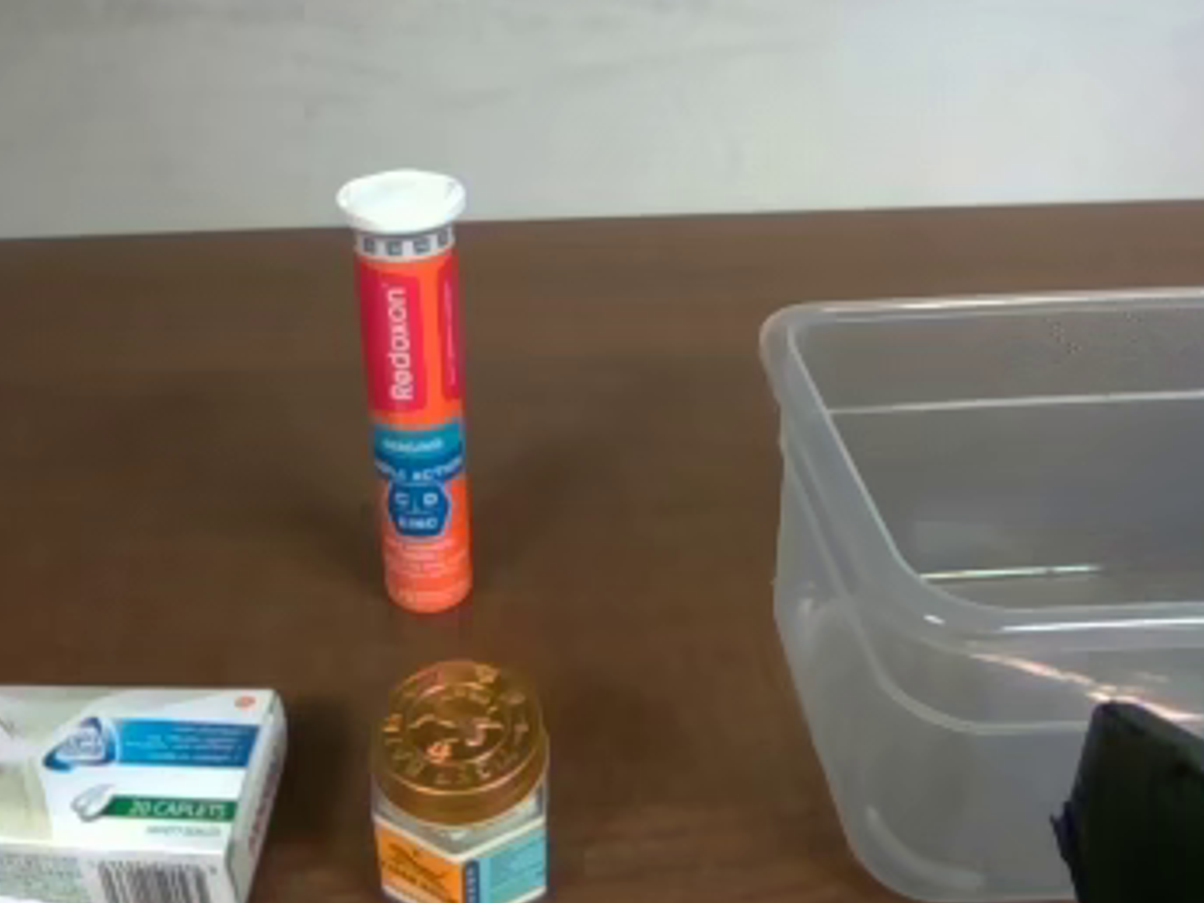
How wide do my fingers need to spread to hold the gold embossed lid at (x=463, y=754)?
Around 37 millimetres, I'd say.
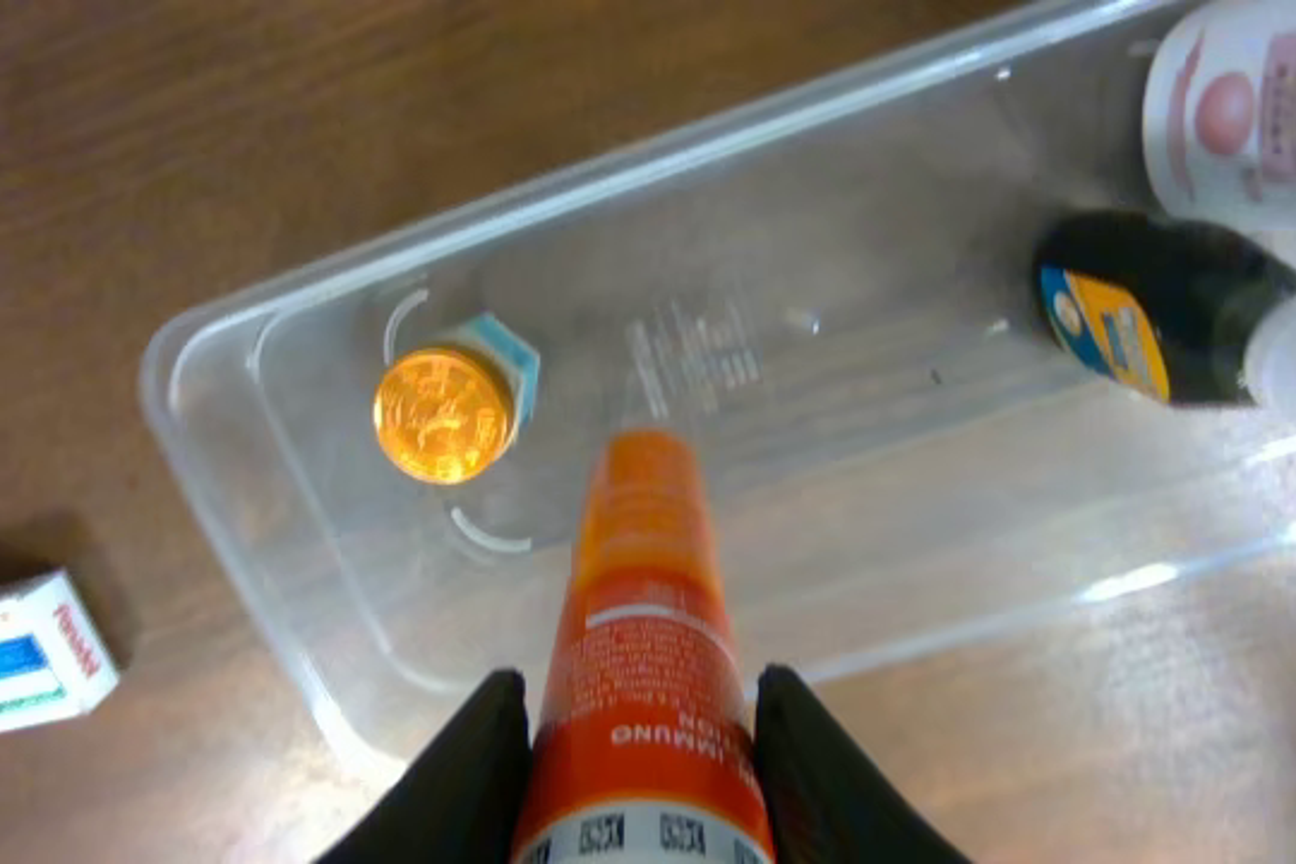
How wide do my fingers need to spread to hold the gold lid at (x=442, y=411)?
Around 40 millimetres, I'd say.
